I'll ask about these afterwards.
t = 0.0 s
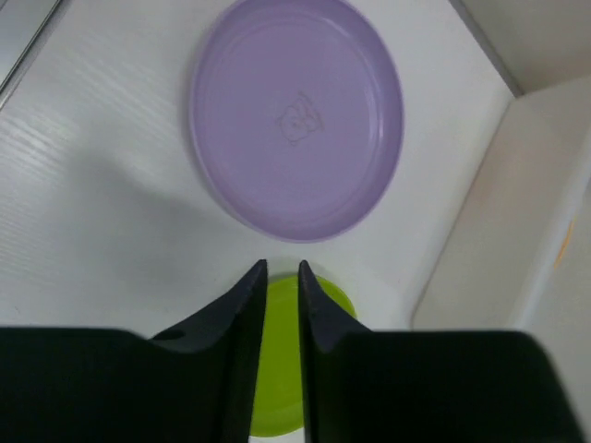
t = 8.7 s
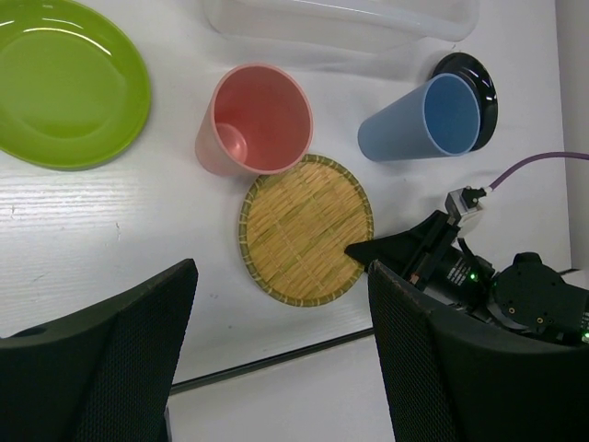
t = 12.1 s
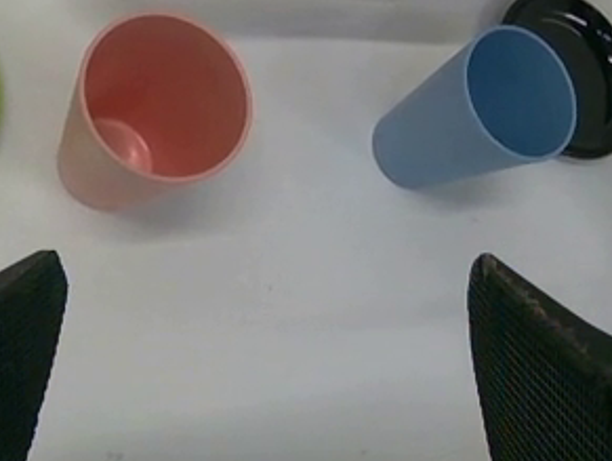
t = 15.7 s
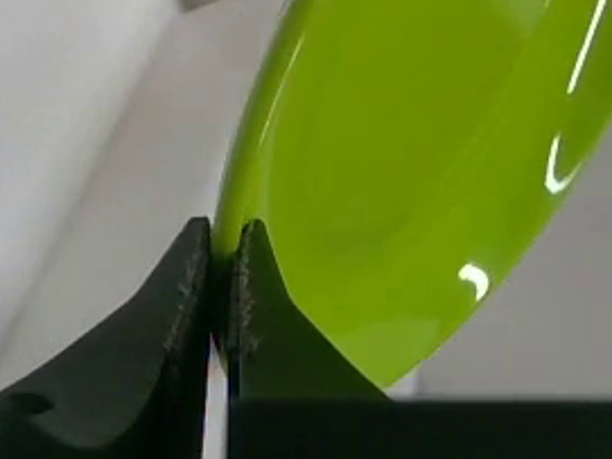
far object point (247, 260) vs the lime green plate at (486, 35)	the lime green plate at (486, 35)
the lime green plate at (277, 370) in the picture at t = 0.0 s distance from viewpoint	336 millimetres
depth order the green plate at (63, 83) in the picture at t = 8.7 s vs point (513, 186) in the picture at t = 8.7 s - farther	point (513, 186) in the picture at t = 8.7 s
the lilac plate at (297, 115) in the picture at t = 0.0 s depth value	312 millimetres
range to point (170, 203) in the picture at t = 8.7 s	375 millimetres
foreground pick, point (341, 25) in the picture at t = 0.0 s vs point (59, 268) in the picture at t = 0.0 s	point (59, 268) in the picture at t = 0.0 s
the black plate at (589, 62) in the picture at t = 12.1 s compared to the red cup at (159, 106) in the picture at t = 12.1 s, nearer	the red cup
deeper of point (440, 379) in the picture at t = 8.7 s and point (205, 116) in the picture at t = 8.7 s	point (205, 116) in the picture at t = 8.7 s
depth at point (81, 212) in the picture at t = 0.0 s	244 millimetres
